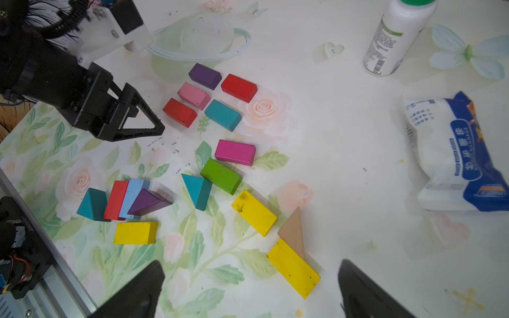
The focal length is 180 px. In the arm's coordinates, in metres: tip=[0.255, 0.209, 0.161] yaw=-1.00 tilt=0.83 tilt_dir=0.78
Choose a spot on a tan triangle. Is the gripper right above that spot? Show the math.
Tan triangle: at (290, 232)
Where the gripper would land: (274, 248)
Error right in the picture ≈ 0.022 m
Error up in the picture ≈ 0.017 m
Picture right, in the arm's axes = (cos(yaw), sin(yaw)) = (cos(-1.00), sin(-1.00)) = (0.540, -0.841)
Picture up, in the arm's axes = (-sin(yaw), cos(yaw)) = (0.841, 0.540)
Move = error right × picture right + error up × picture up = 0.022 × (0.540, -0.841) + 0.017 × (0.841, 0.540) = (0.026, -0.009) m
New position = tip + move = (0.255, 0.209) + (0.026, -0.009) = (0.281, 0.200) m
Distance to move = √(0.026² + (-0.009)²) = 0.028 m
Lined up (within 0.02 m)? 0.028 ≥ 0.02, so no
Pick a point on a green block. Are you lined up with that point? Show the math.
Green block: at (227, 179)
Where the gripper would land: (274, 248)
Error right in the picture ≈ -0.066 m
Error up in the picture ≈ 0.085 m
Picture right, in the arm's axes = (cos(yaw), sin(yaw)) = (cos(-1.00), sin(-1.00)) = (0.540, -0.841)
Picture up, in the arm's axes = (-sin(yaw), cos(yaw)) = (0.841, 0.540)
Move = error right × picture right + error up × picture up = -0.066 × (0.540, -0.841) + 0.085 × (0.841, 0.540) = (0.036, 0.101) m
New position = tip + move = (0.255, 0.209) + (0.036, 0.101) = (0.291, 0.310) m
Distance to move = √(0.036² + 0.101²) = 0.107 m
Lined up (within 0.02 m)? 0.107 ≥ 0.02, so no
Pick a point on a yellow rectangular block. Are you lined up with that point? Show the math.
Yellow rectangular block: at (133, 232)
Where the gripper would land: (274, 248)
Error right in the picture ≈ -0.209 m
Error up in the picture ≈ 0.015 m
Picture right, in the arm's axes = (cos(yaw), sin(yaw)) = (cos(-1.00), sin(-1.00)) = (0.540, -0.841)
Picture up, in the arm's axes = (-sin(yaw), cos(yaw)) = (0.841, 0.540)
Move = error right × picture right + error up × picture up = -0.209 × (0.540, -0.841) + 0.015 × (0.841, 0.540) = (-0.100, 0.184) m
New position = tip + move = (0.255, 0.209) + (-0.100, 0.184) = (0.155, 0.393) m
Distance to move = √((-0.100)² + 0.184²) = 0.209 m
Lined up (within 0.02 m)? 0.209 ≥ 0.02, so no
